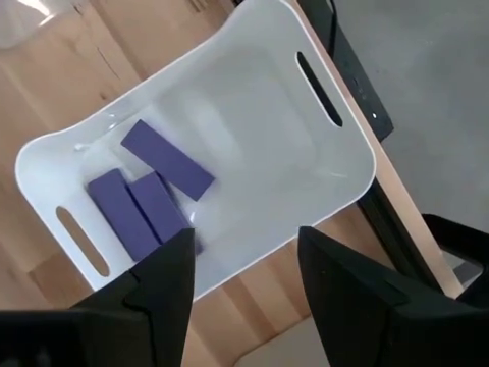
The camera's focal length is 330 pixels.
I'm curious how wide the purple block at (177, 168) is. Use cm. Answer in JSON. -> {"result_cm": 2.3}
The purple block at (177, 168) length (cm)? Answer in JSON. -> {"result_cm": 7.4}
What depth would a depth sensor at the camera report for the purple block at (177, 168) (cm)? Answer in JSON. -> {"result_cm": 26.2}
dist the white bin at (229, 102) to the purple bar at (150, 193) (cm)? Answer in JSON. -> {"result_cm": 9.8}
